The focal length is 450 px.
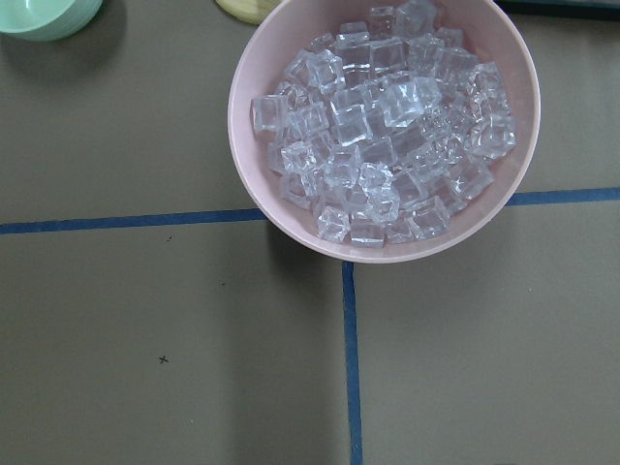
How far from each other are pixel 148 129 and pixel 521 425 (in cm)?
41.1

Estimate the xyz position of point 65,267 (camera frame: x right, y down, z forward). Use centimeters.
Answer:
(-22.9, 3.4, 41.7)

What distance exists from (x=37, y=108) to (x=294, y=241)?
0.287 m

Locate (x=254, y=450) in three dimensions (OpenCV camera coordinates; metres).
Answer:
(-0.048, 0.187, 0.381)

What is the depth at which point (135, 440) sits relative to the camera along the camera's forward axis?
1.296 ft

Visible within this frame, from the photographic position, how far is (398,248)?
1.016 ft

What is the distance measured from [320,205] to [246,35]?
19.2 cm

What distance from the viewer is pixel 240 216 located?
401 mm

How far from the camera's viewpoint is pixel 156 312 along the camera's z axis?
0.402m

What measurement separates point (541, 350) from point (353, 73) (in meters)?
0.265

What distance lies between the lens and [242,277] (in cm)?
39.5

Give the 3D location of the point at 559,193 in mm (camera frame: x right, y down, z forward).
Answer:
(204, -31, 368)

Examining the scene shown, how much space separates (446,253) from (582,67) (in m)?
0.193

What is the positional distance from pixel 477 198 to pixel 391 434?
0.669 feet

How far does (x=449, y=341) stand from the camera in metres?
0.369

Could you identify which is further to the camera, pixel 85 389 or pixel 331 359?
pixel 85 389

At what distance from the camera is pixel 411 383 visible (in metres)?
0.370

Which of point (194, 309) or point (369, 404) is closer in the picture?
point (369, 404)

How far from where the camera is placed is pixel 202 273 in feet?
1.313

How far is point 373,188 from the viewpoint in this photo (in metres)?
0.325
